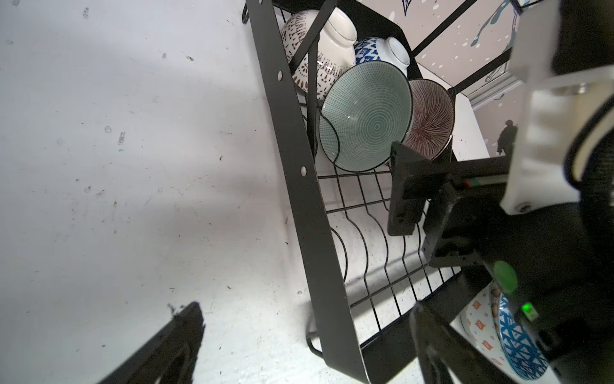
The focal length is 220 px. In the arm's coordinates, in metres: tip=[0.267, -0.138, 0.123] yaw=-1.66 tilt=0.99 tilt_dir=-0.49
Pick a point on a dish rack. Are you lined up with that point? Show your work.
Dish rack: pixel (369, 276)
Where the gripper would land, going straight down: (235, 301)
Offset right in the image ~ 0.156 m
Offset up in the image ~ 0.020 m
Image right, in the arm's axes = (cos(yaw), sin(yaw)) = (cos(-1.66), sin(-1.66)) = (-0.089, -0.996)
Image up, in the arm's axes = (-sin(yaw), cos(yaw)) = (0.996, -0.089)
Move = offset right * image right + offset up * image up = 0.156 * (-0.089, -0.996) + 0.020 * (0.996, -0.089) = (0.006, -0.157) m
Target = tip + move = (0.267, -0.138) + (0.006, -0.157) = (0.273, -0.295) m
Distance to move = sqrt(0.006**2 + (-0.157)**2) = 0.157 m
Lined up (within 0.02 m)? 0.157 >= 0.02, so no
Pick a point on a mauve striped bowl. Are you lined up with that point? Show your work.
Mauve striped bowl: pixel (427, 139)
Where the gripper would land, going straight down: (235, 301)
Offset right in the image ~ 0.236 m
Offset up in the image ~ 0.195 m
Image right, in the arm's axes = (cos(yaw), sin(yaw)) = (cos(-1.66), sin(-1.66)) = (-0.089, -0.996)
Image up, in the arm's axes = (-sin(yaw), cos(yaw)) = (0.996, -0.089)
Move = offset right * image right + offset up * image up = 0.236 * (-0.089, -0.996) + 0.195 * (0.996, -0.089) = (0.173, -0.252) m
Target = tip + move = (0.267, -0.138) + (0.173, -0.252) = (0.440, -0.390) m
Distance to move = sqrt(0.173**2 + (-0.252)**2) = 0.306 m
Lined up (within 0.02 m)? 0.306 >= 0.02, so no
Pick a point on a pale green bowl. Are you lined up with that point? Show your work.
Pale green bowl: pixel (367, 103)
Where the gripper would land, going straight down: (235, 301)
Offset right in the image ~ 0.108 m
Offset up in the image ~ 0.192 m
Image right, in the arm's axes = (cos(yaw), sin(yaw)) = (cos(-1.66), sin(-1.66)) = (-0.089, -0.996)
Image up, in the arm's axes = (-sin(yaw), cos(yaw)) = (0.996, -0.089)
Move = offset right * image right + offset up * image up = 0.108 * (-0.089, -0.996) + 0.192 * (0.996, -0.089) = (0.182, -0.125) m
Target = tip + move = (0.267, -0.138) + (0.182, -0.125) = (0.449, -0.263) m
Distance to move = sqrt(0.182**2 + (-0.125)**2) = 0.221 m
Lined up (within 0.02 m)? 0.221 >= 0.02, so no
